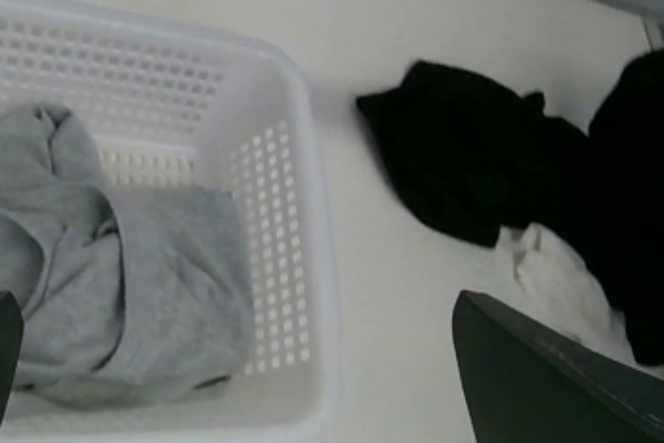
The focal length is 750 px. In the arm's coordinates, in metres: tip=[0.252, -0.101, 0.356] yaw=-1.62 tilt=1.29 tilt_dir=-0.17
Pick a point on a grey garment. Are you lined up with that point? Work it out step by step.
Grey garment: at (130, 279)
Spot straight below the gripper: (47, 433)
Error right in the picture ≈ 0.043 m
Error up in the picture ≈ 0.091 m
Picture right, in the arm's axes = (cos(yaw), sin(yaw)) = (cos(-1.62), sin(-1.62)) = (-0.049, -0.999)
Picture up, in the arm's axes = (-sin(yaw), cos(yaw)) = (0.999, -0.049)
Move = error right * picture right + error up * picture up = 0.043 * (-0.049, -0.999) + 0.091 * (0.999, -0.049) = (0.089, -0.047) m
Target = tip + move = (0.252, -0.101) + (0.089, -0.047) = (0.341, -0.148) m
Length of the move = sqrt(0.089^2 + (-0.047)^2) = 0.101 m
Lined up (within 0.02 m)? 0.101 >= 0.02, so no
